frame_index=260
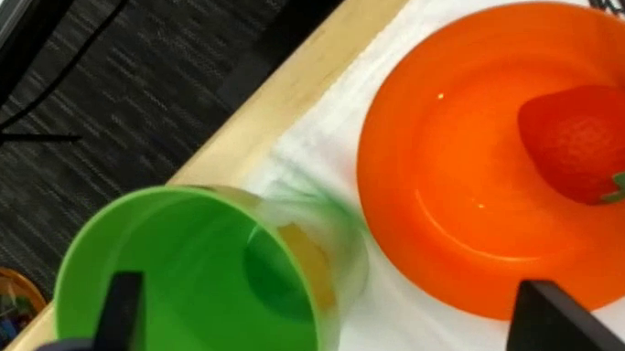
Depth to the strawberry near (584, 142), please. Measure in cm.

26.4

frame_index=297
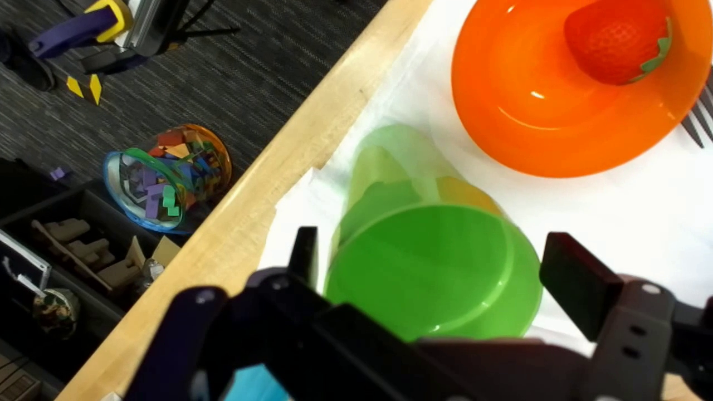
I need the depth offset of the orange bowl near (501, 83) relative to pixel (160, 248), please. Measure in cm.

-118.5

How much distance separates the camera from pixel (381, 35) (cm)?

26.7

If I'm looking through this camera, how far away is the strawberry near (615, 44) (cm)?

20.1

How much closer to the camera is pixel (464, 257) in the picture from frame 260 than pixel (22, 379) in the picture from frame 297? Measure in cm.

87.9

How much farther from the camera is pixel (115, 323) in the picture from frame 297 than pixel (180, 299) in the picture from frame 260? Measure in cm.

97.9

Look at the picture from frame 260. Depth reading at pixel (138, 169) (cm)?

133.2

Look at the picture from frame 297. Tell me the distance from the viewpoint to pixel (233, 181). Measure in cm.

145.7

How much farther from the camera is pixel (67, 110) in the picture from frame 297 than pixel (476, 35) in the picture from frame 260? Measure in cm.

121.1

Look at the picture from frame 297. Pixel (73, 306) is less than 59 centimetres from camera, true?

No.

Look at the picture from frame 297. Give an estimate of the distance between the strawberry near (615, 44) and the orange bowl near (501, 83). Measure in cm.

6.4

